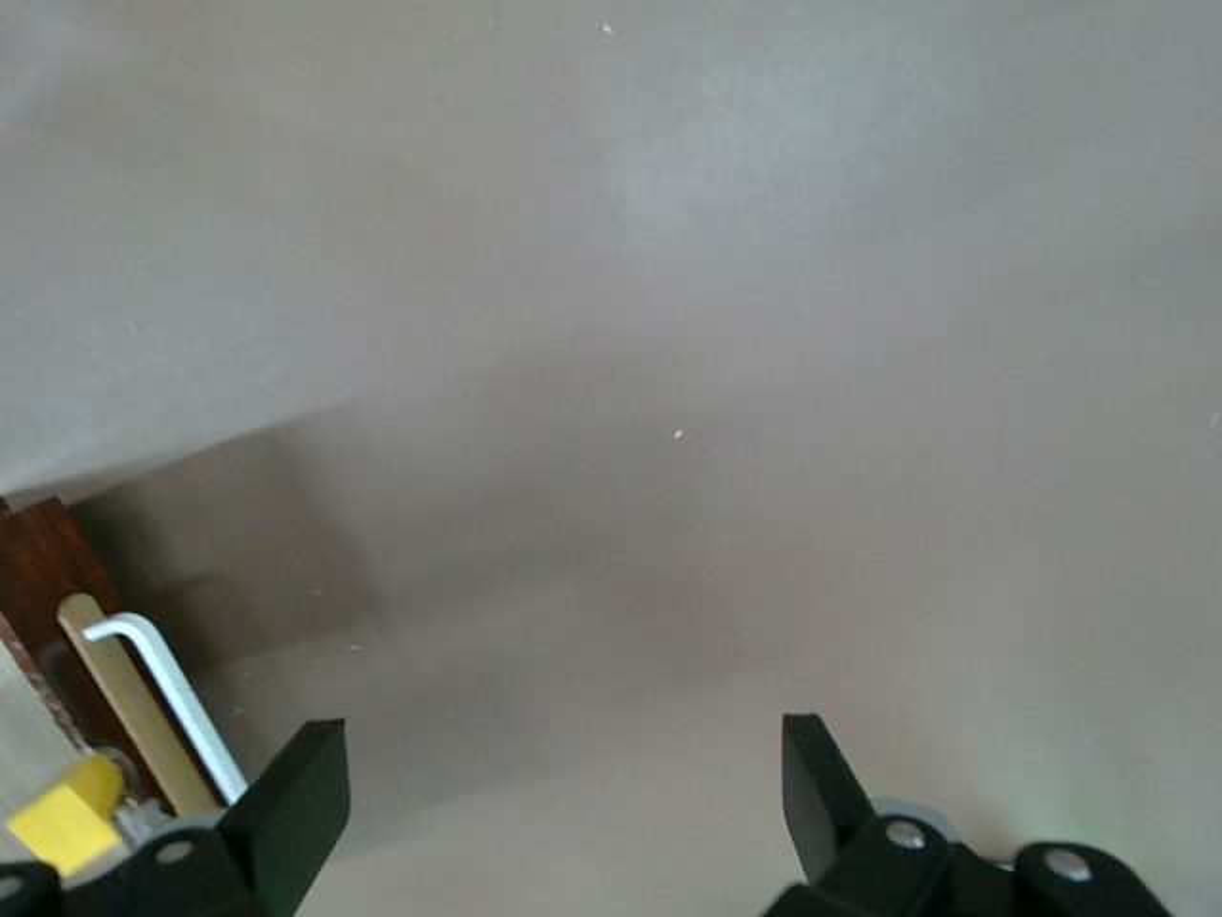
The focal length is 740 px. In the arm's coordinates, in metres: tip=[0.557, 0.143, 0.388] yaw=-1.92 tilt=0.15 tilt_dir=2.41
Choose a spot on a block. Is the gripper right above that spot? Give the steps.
Block: pixel (67, 810)
Where the gripper would land: (625, 407)
Offset right in the picture ≈ -0.332 m
Offset up in the picture ≈ -0.213 m
Picture right, in the arm's axes = (cos(yaw), sin(yaw)) = (cos(-1.92), sin(-1.92)) = (-0.342, -0.940)
Picture up, in the arm's axes = (-sin(yaw), cos(yaw)) = (0.940, -0.342)
Move = offset right · picture right + offset up · picture up = -0.332 · (-0.342, -0.940) + (-0.213) · (0.940, -0.342) = (-0.087, 0.385) m
Goal = tip + move = (0.557, 0.143) + (-0.087, 0.385) = (0.470, 0.528) m
Distance to move = √((-0.087)² + 0.385²) = 0.395 m
Lined up (within 0.02 m)? 0.395 ≥ 0.02, so no
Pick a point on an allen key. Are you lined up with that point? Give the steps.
Allen key: pixel (163, 688)
Where the gripper would land: (625, 407)
Offset right in the picture ≈ -0.300 m
Offset up in the picture ≈ -0.164 m
Picture right, in the arm's axes = (cos(yaw), sin(yaw)) = (cos(-1.92), sin(-1.92)) = (-0.342, -0.940)
Picture up, in the arm's axes = (-sin(yaw), cos(yaw)) = (0.940, -0.342)
Move = offset right · picture right + offset up · picture up = -0.300 · (-0.342, -0.940) + (-0.164) · (0.940, -0.342) = (-0.052, 0.338) m
Goal = tip + move = (0.557, 0.143) + (-0.052, 0.338) = (0.505, 0.481) m
Distance to move = √((-0.052)² + 0.338²) = 0.342 m
Lined up (within 0.02 m)? 0.342 ≥ 0.02, so no
